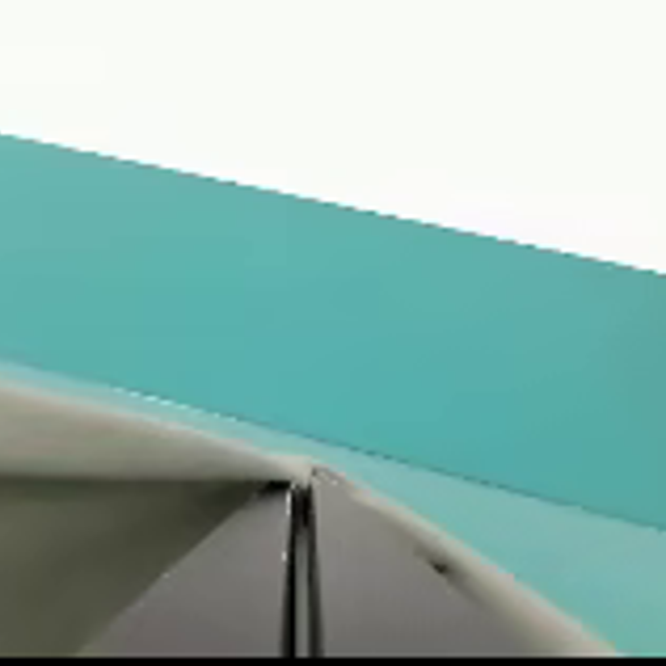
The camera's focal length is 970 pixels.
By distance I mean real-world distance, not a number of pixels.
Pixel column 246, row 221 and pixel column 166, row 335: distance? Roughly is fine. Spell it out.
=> six inches
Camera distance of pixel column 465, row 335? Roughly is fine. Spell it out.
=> thirty-five inches
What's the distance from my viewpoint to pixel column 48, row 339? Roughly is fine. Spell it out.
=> thirty-four inches
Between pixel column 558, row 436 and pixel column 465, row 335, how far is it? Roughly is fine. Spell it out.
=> five inches
